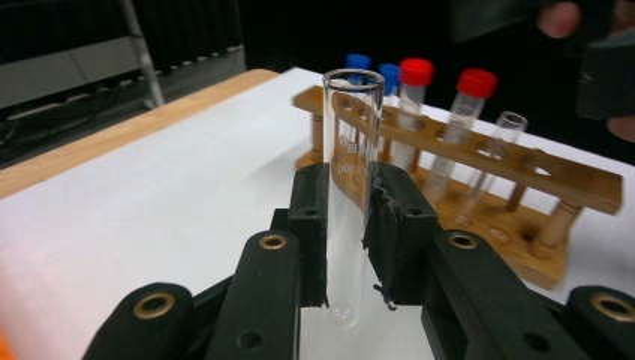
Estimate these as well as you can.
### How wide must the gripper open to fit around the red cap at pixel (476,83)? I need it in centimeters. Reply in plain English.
The red cap at pixel (476,83) is approximately 2.2 cm in width.

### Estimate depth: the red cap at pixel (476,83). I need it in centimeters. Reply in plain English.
Looking through the camera, the red cap at pixel (476,83) is about 20.4 cm away.

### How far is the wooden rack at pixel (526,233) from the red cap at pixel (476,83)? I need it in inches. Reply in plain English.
Measured in 3D, the distance from the wooden rack at pixel (526,233) to the red cap at pixel (476,83) is 5.3 in.

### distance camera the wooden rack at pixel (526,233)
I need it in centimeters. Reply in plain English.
The distance from the camera to the wooden rack at pixel (526,233) is 25.9 cm.

